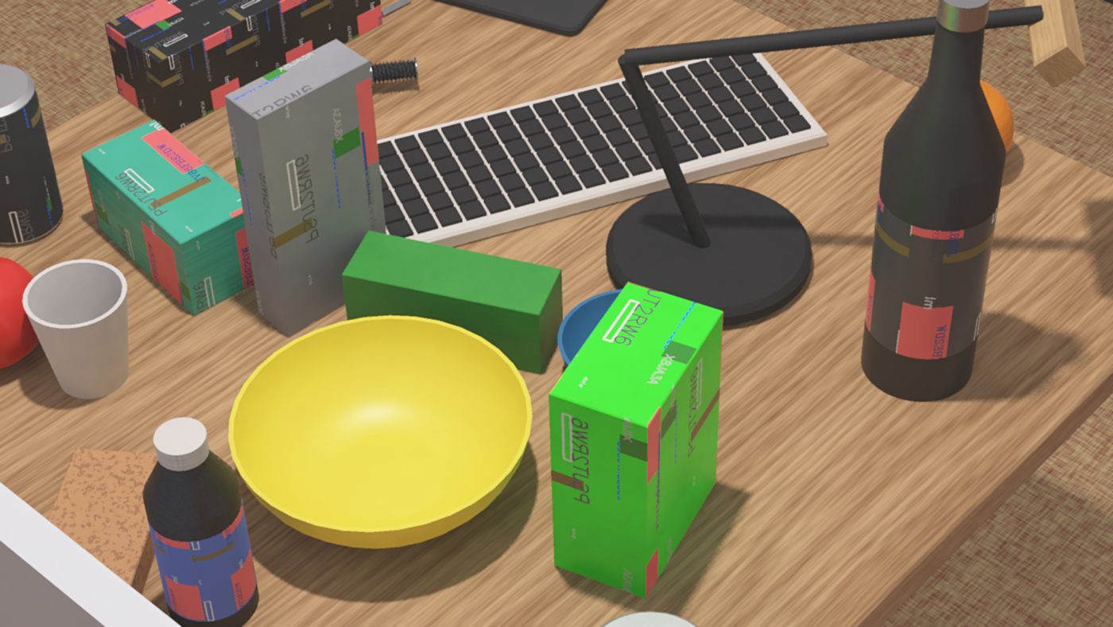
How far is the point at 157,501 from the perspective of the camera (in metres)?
1.20

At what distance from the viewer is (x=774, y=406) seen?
4.609 feet

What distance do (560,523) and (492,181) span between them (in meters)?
0.37

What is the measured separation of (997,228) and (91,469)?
674 millimetres

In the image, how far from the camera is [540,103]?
1.63m

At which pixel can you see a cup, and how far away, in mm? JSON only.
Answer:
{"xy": [86, 345], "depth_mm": 1383}

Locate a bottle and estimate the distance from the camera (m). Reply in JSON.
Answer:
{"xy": [935, 220], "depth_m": 1.299}

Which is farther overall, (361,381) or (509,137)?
(509,137)

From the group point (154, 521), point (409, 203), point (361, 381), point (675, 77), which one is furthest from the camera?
point (675, 77)

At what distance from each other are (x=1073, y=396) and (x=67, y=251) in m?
0.73

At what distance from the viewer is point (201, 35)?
5.321 feet

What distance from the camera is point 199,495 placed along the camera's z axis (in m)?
1.20

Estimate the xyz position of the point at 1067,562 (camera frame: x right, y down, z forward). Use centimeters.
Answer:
(51.1, 24.9, 208.9)

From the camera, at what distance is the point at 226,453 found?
4.539ft

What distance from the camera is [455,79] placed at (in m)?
1.69

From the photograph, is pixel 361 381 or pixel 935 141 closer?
pixel 935 141

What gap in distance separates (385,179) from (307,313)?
154 millimetres

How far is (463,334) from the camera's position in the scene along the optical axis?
138.3 centimetres

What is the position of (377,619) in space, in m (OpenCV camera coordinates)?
(-0.110, 0.187, 1.277)
